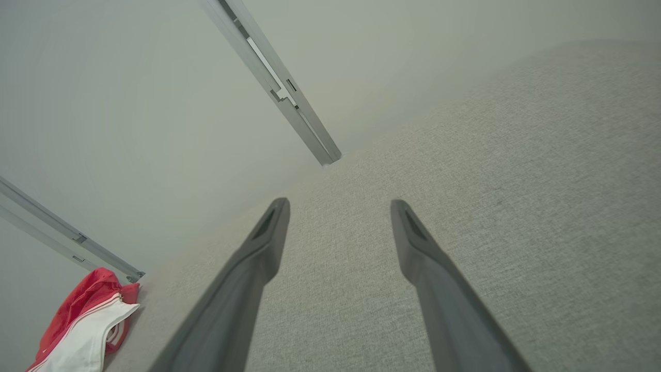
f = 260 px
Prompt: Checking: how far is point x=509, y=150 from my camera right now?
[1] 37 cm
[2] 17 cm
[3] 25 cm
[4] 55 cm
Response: 3

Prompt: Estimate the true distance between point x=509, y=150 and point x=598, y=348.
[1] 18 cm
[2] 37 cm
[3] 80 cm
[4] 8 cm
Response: 1

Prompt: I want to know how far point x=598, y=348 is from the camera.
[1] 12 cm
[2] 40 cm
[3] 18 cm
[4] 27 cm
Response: 1

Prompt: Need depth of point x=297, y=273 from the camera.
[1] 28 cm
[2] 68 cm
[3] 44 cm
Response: 1

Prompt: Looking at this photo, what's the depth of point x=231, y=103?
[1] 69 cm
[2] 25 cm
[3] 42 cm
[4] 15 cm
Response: 1

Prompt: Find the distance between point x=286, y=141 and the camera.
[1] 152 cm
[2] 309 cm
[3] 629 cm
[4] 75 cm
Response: 4

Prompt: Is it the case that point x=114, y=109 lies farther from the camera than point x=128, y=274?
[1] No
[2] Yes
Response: 1

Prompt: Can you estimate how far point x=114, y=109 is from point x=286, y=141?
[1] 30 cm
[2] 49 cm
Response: 2

